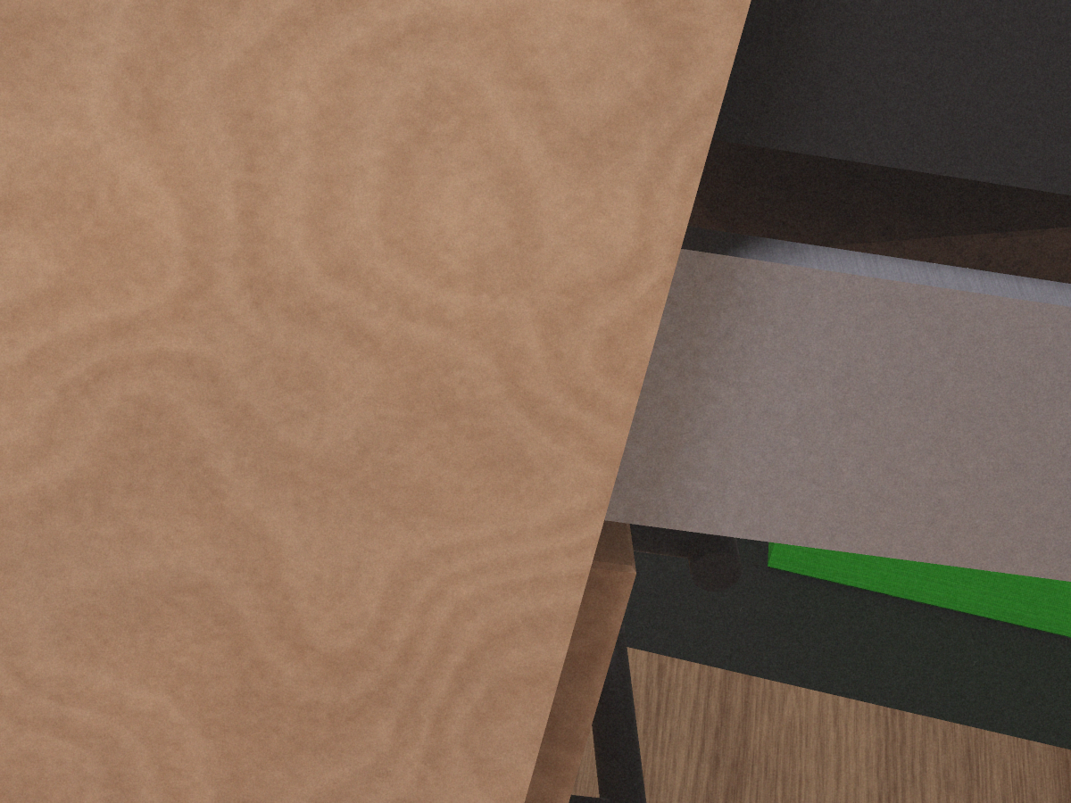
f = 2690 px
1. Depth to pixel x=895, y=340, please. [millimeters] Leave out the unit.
484
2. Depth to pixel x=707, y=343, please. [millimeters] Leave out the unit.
483
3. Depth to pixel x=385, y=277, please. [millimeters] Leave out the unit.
456
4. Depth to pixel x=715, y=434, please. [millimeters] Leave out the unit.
494
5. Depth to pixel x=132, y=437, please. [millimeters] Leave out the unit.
472
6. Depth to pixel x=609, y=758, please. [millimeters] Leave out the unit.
639
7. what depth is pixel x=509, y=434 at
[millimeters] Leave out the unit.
476
